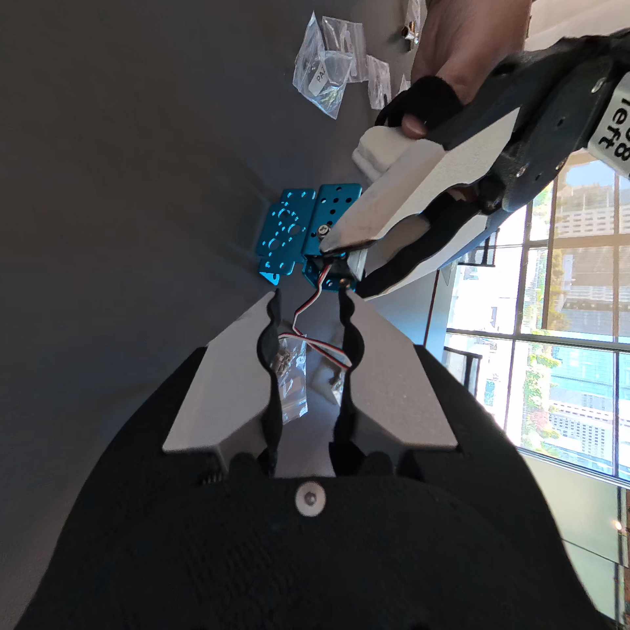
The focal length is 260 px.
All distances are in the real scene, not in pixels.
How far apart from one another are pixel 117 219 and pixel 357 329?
0.354ft

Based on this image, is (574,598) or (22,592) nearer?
(574,598)

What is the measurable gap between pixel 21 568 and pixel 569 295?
4.039 meters

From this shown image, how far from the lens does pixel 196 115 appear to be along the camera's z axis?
13.1 cm

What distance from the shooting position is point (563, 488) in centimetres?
274.1

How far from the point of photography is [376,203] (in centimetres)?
11.7

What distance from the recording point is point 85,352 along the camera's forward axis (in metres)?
0.104

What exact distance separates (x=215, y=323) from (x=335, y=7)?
0.269 metres

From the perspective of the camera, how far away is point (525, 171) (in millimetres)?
144

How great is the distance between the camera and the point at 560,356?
109.42 inches

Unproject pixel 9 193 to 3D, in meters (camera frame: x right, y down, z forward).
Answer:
(-0.099, -0.040, 0.086)

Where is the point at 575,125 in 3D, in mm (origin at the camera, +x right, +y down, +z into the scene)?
(135, -99, 138)

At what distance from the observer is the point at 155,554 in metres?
0.043

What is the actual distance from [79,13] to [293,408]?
22.2cm

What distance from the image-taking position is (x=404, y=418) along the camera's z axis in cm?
6.9

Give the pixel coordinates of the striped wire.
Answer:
[306,308]

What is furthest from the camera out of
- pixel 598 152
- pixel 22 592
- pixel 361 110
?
pixel 361 110

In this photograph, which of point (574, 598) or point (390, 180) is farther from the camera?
point (390, 180)
